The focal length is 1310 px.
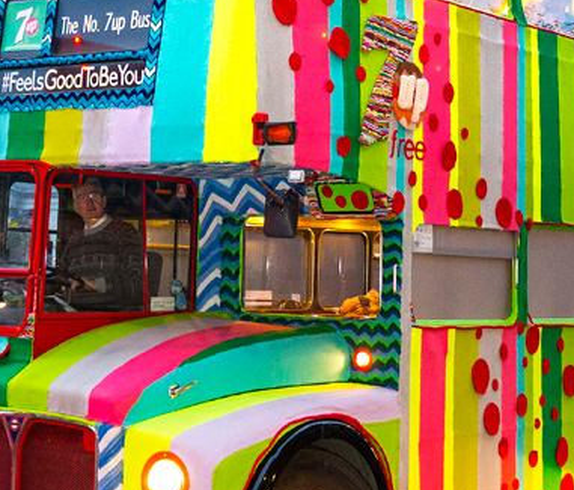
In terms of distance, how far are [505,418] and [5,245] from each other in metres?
2.95

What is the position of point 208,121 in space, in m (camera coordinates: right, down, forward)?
(-0.36, -0.56, 5.94)

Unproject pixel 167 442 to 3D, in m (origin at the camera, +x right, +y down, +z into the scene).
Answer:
(-0.50, 0.83, 5.51)

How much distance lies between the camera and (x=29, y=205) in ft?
21.1

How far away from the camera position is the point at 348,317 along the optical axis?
6.79 metres

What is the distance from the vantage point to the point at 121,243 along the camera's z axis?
22.1 feet

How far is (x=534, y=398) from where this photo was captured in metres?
7.65

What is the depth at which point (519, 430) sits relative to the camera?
750cm

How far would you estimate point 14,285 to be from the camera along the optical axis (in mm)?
6362

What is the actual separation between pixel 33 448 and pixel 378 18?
268cm

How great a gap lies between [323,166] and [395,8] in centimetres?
105

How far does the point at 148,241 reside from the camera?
22.6 ft

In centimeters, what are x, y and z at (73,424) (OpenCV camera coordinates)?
(-94, 79, 579)

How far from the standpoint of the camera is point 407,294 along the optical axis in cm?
668

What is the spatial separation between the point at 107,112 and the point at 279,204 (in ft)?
3.16

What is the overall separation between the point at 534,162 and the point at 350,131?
178 centimetres

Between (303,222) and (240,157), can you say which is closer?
(240,157)

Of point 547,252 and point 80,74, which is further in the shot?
point 547,252

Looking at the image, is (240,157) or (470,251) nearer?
(240,157)

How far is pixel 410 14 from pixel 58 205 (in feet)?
6.80

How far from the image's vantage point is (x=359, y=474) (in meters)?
6.32
